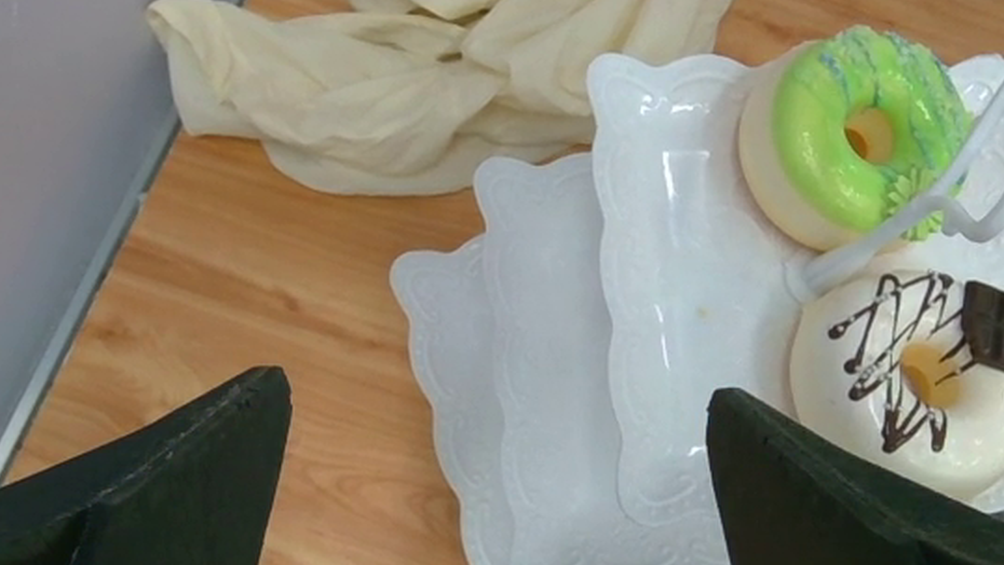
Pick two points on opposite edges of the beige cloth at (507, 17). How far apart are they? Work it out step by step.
True size ≈ 36.3 cm
Edges: (148, 17), (721, 17)
Size in pixels = 721 - 148 = 573 px
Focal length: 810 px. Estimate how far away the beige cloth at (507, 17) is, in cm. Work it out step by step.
Depth = focal length · true size / size in pixels = 810 · 36.3 / 573 = 51.3 cm
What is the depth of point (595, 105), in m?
0.254
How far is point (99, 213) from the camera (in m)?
0.521
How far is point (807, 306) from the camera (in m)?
0.239
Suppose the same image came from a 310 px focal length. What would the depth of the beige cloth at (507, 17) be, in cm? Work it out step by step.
Depth = focal length · true size / size in pixels = 310 · 36.3 / 573 = 19.6 cm
